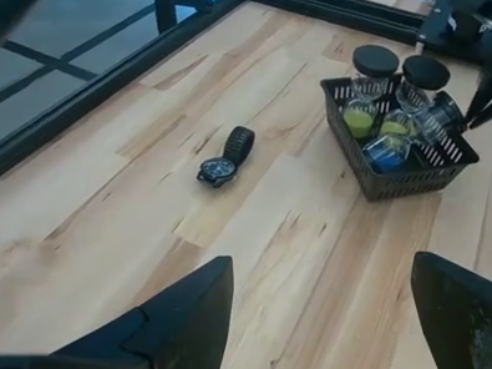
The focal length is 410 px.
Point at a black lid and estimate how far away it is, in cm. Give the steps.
Position in the image: (375, 59)
Endpoints: (353, 61), (397, 61)
Span in pixels = 397 − 353 = 44 px
True span ≈ 4.4 cm
Depth = focal length × true span ÷ span in pixels = 410 × 4.4 ÷ 44 = 41.0 cm
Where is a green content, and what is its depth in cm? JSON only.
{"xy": [358, 119], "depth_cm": 43.7}
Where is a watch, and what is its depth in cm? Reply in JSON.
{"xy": [217, 168], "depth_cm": 39.9}
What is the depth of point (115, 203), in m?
0.383
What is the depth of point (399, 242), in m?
0.376
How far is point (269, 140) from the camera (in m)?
0.458
